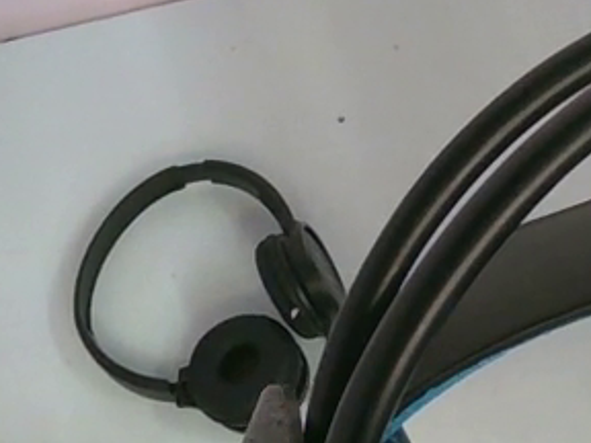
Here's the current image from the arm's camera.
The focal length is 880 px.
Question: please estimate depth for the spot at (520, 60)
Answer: 0.649 m.

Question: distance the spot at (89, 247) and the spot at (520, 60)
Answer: 0.334 m.

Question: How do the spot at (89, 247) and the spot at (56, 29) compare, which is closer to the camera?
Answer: The spot at (89, 247).

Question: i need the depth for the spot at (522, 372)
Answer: 0.538 m.

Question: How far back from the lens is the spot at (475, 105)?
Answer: 0.634 m.

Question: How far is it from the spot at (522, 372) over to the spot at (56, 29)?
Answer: 0.426 m.

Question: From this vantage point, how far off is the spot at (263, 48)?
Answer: 0.668 m.

